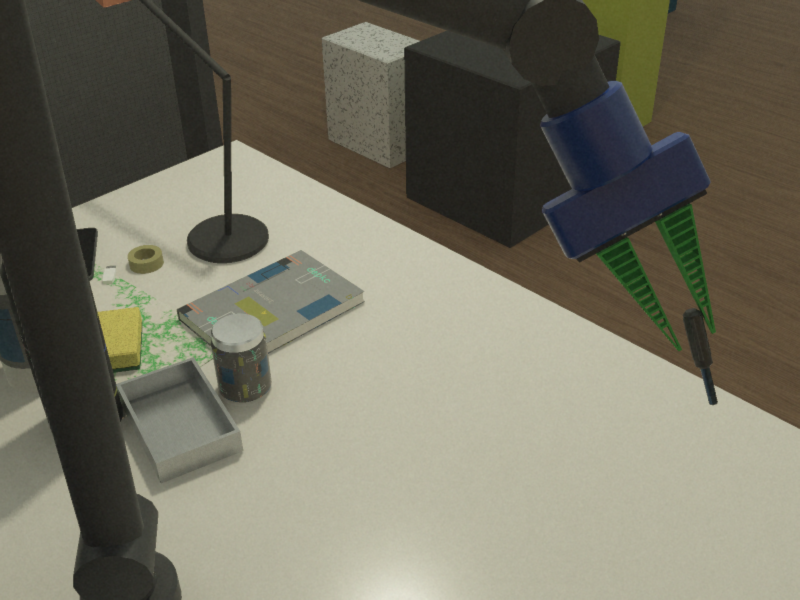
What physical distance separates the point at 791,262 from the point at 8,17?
2.307m

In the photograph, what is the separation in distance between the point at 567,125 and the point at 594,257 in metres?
1.817

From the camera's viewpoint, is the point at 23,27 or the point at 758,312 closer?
the point at 23,27

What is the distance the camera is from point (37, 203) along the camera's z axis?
0.657 m

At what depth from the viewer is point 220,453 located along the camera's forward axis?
3.655 ft

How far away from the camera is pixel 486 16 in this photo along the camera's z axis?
718 mm

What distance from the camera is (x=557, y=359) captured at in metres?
1.260

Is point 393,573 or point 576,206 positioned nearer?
point 576,206

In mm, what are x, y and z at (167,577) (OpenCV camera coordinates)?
(-231, 276, 945)

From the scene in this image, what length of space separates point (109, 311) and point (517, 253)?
4.766 ft

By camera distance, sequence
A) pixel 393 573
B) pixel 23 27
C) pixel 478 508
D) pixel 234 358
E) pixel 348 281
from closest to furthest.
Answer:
1. pixel 23 27
2. pixel 393 573
3. pixel 478 508
4. pixel 234 358
5. pixel 348 281

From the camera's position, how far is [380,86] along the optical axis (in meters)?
2.818

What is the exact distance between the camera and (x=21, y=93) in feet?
2.015

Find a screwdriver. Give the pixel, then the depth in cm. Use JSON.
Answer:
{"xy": [700, 349], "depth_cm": 84.8}

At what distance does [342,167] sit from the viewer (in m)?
2.972

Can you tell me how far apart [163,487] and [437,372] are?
0.375m

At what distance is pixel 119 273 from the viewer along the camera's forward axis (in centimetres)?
144.1

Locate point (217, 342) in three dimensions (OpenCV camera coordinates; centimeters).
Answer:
(-22.1, 5.1, 115.0)
